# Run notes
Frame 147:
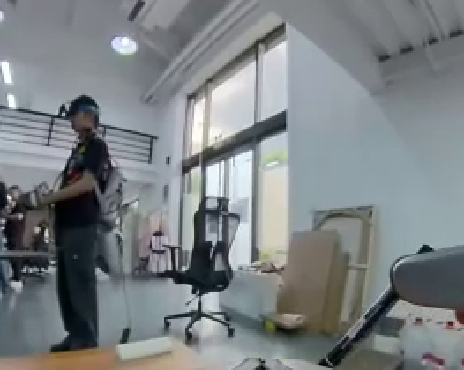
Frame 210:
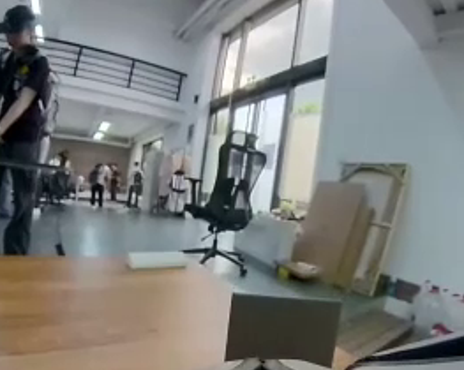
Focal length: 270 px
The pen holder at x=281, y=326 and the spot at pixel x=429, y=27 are 9.0 feet apart.
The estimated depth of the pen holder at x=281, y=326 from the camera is 0.5 feet.
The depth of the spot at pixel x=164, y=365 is 1.0 feet.
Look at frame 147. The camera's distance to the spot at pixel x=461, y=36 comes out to 5.6 feet.
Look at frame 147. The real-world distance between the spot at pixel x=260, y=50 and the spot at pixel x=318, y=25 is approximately 9.7 feet.
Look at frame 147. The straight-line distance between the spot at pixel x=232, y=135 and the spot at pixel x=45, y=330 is 12.5 feet.
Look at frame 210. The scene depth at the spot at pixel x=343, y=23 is 9.3 feet.
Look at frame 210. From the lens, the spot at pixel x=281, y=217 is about 9.4 feet away.
